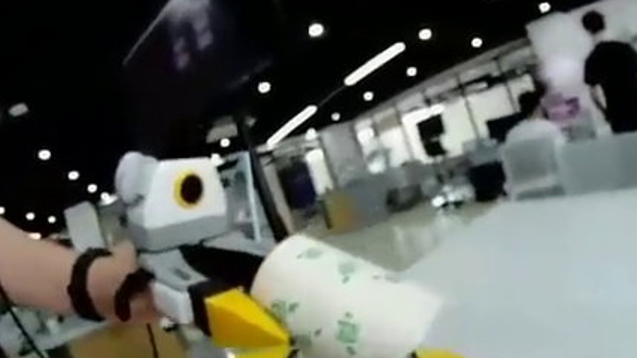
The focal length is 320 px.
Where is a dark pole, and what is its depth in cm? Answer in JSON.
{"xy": [275, 221], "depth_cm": 78.4}
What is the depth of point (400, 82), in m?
5.652
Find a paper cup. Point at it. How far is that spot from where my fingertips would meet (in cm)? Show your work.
Where the fingertips would meet: at (375, 340), depth: about 12.8 cm
Paper cup: at (354, 318), depth: about 13.5 cm
Forward = object depth - fingertip depth = 13.5 - 12.8 = 0.7 cm
Right of the fingertips: about -0.9 cm
Down from the fingertips: about -0.8 cm
Total distance = sqrt(forward^2 + right^2 + down^2) = sqrt(0.7^2 + (-0.9)^2 + (-0.8)^2) = 1.4 cm
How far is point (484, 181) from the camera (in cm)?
442.3
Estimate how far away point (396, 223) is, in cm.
552.5
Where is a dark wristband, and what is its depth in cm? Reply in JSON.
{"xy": [91, 254], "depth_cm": 22.4}
